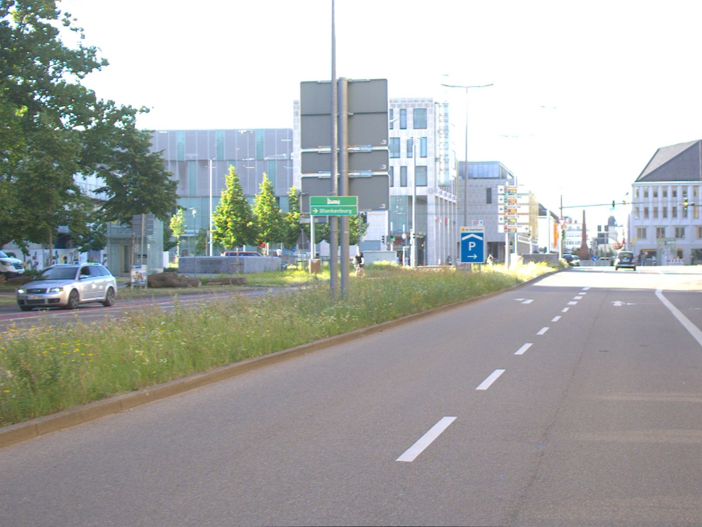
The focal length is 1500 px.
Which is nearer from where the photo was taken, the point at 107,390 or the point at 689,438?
the point at 689,438

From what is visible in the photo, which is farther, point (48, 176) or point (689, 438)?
point (48, 176)

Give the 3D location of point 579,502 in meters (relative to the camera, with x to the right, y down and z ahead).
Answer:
(1.41, 1.47, 9.30)

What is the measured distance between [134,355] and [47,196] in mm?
44327

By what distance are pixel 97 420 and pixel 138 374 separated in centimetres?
215

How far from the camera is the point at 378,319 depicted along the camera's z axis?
2793 centimetres

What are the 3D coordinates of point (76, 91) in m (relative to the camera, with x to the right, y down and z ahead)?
(-11.95, -7.44, 65.64)

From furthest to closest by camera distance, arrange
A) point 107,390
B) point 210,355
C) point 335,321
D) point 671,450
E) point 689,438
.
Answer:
1. point 335,321
2. point 210,355
3. point 107,390
4. point 689,438
5. point 671,450

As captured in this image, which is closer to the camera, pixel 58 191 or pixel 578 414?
pixel 578 414

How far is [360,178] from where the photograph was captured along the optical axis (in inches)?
1314

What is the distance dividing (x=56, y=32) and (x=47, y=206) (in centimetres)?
1296

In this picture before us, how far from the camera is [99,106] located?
67307 millimetres

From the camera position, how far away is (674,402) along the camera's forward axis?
15654 millimetres

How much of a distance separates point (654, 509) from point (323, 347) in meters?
13.2

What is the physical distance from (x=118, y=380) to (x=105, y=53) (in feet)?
189

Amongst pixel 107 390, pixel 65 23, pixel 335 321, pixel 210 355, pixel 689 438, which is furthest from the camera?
pixel 65 23

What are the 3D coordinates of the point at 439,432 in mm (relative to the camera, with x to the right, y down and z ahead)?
(746, 1409, 12620)

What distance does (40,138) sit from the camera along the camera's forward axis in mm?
61940

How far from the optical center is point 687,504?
9.26m

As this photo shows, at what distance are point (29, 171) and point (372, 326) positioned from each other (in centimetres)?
3589

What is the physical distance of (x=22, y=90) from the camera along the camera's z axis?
6902cm

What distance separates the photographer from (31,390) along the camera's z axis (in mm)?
12619

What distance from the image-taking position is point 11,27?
6672 cm
